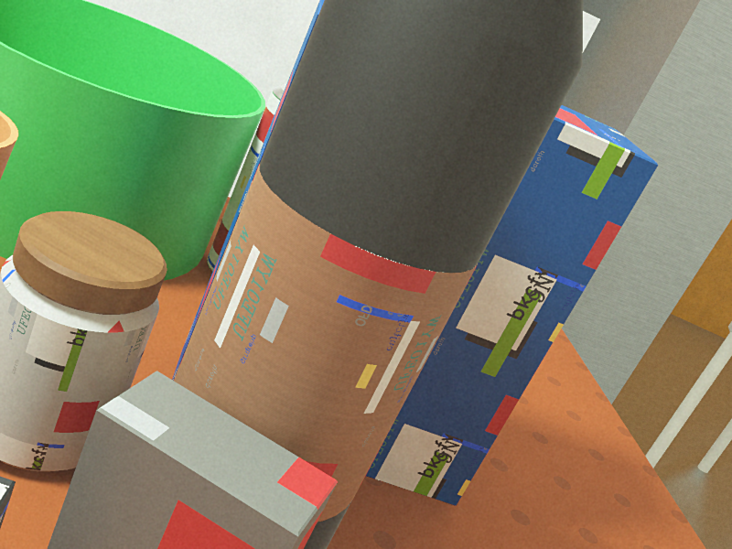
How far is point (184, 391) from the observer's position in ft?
0.96

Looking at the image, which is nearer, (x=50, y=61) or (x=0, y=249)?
(x=0, y=249)

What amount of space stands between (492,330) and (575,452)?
7.76 inches

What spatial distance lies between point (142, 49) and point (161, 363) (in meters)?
0.28

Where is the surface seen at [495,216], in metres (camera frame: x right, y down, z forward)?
(0.044, -0.020, 0.281)

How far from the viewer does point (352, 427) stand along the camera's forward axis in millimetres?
299

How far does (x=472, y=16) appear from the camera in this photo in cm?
23.7

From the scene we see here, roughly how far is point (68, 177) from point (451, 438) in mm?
249

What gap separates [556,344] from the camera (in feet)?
2.34

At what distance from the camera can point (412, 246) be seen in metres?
0.27

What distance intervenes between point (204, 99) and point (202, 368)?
35.1 cm

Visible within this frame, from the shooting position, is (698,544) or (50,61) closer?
(698,544)

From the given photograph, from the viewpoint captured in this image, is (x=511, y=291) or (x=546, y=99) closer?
(x=546, y=99)

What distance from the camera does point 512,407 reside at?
16.34 inches

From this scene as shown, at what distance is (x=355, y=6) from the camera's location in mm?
252

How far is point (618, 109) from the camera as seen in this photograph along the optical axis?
1373 mm

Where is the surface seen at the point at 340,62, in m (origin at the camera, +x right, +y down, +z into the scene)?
(-0.008, -0.066, 0.256)

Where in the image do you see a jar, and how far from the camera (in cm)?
(70, 331), 30.5 cm
